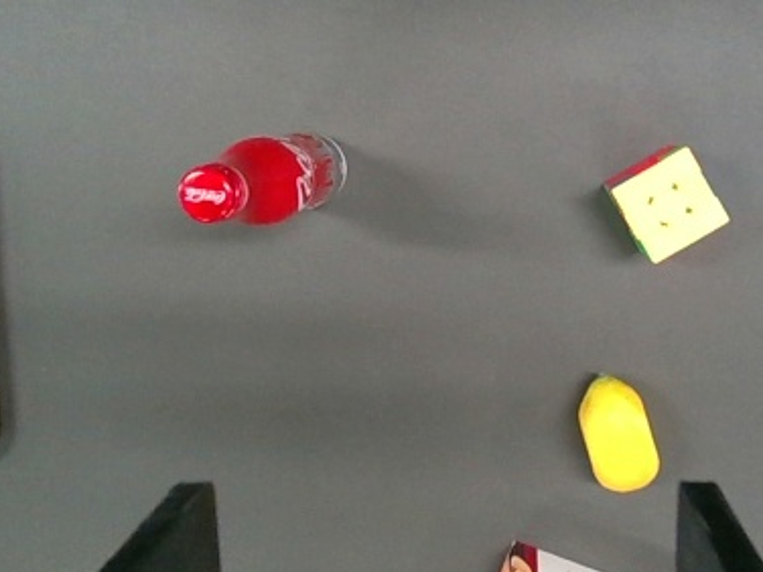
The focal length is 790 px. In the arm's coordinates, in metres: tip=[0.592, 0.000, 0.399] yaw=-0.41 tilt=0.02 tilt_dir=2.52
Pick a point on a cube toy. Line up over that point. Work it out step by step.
Cube toy: at (666, 201)
Spot straight below the gripper: (491, 233)
Gap right in the picture ≈ 0.115 m
Gap up in the picture ≈ 0.025 m
Picture right, in the arm's axes = (cos(yaw), sin(yaw)) = (cos(-0.41), sin(-0.41)) = (0.917, -0.399)
Picture up, in the arm's axes = (-sin(yaw), cos(yaw)) = (0.399, 0.917)
Move = gap right * picture right + gap up * picture up = 0.115 * (0.917, -0.399) + 0.025 * (0.399, 0.917) = (0.115, -0.023) m
Target = tip + move = (0.592, 0.000) + (0.115, -0.023) = (0.707, -0.023) m
Distance to move = sqrt(0.115^2 + (-0.023)^2) = 0.117 m
Already lined up (within 0.02 m)? 0.117 >= 0.02, so no
